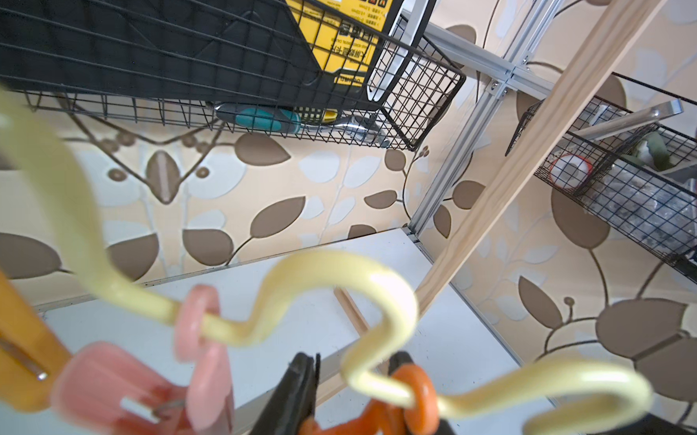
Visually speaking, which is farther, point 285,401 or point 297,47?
point 297,47

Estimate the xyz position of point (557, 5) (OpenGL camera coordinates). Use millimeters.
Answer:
(385, 367, -476)

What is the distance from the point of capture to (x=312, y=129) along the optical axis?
0.22 m

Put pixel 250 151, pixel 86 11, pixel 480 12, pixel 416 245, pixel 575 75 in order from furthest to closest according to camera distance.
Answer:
pixel 416 245 → pixel 480 12 → pixel 250 151 → pixel 575 75 → pixel 86 11

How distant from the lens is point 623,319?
18.03 inches

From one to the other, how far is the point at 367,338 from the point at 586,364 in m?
0.06

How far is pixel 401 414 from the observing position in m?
0.07

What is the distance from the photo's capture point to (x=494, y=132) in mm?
597

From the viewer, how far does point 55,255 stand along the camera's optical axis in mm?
335

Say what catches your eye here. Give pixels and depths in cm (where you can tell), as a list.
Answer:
- pink clothespin (139, 389)
- orange clothespin (355, 426): 7.3 cm

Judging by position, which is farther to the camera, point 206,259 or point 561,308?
point 561,308

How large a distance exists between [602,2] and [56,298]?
946 mm

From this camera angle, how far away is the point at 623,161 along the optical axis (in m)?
0.33

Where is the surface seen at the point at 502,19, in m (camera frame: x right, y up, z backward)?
(0.278, 0.336, -0.469)

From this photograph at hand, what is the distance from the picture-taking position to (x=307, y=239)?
0.57 meters

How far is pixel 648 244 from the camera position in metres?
0.32

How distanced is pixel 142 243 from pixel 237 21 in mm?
369

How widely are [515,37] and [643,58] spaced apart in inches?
7.77
